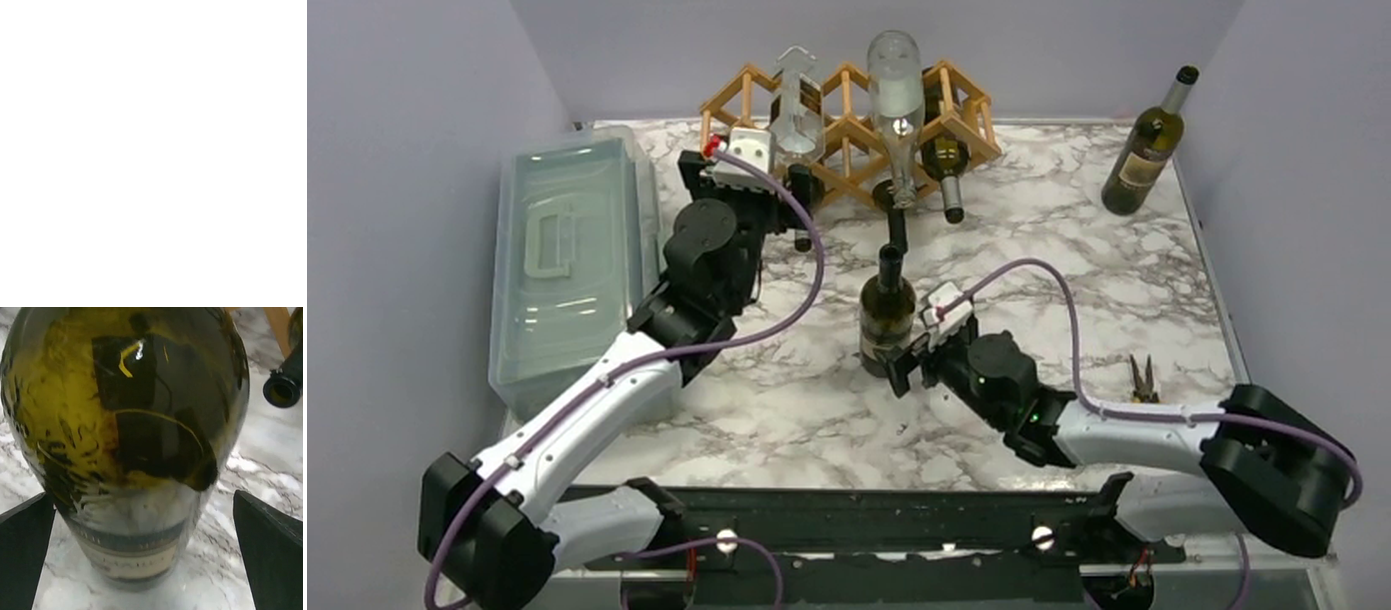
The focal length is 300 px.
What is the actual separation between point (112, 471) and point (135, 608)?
0.18 meters

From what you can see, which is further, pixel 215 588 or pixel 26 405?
pixel 215 588

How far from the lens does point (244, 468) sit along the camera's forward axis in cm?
29.3

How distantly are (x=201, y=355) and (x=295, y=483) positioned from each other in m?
0.25

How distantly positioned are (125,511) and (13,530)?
0.04 m

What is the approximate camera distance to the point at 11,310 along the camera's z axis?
1.336 ft

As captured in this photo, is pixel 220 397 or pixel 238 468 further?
pixel 238 468

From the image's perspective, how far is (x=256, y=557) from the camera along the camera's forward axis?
114 mm

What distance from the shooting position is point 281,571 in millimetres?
92

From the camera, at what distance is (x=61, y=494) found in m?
0.09

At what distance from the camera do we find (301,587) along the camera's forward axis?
0.08 m

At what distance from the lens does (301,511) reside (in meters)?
0.27

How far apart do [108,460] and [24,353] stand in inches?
1.31

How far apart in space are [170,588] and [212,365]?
20.0cm

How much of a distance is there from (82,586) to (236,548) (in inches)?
5.04

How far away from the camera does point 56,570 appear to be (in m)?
0.24

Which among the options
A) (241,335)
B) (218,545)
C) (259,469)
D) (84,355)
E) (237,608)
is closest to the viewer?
(84,355)

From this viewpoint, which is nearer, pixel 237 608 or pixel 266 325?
pixel 237 608

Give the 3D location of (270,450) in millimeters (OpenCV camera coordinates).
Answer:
(120, -8, 305)

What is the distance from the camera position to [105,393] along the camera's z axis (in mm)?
69

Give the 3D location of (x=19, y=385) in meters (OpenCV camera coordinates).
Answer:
(-0.032, -0.018, 0.075)

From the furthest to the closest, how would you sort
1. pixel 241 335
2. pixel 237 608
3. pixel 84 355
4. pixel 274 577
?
pixel 241 335, pixel 237 608, pixel 274 577, pixel 84 355

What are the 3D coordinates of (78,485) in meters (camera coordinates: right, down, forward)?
(-0.020, 0.008, 0.085)
